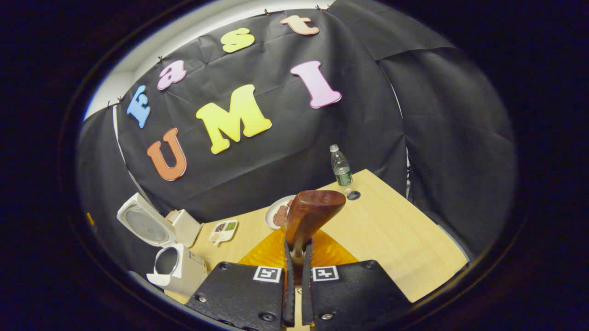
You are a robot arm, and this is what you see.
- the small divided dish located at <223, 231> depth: 56.8 centimeters
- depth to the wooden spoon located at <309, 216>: 8.3 centimeters
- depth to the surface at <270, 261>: 8.0 centimeters
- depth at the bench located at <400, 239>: 26.0 centimeters
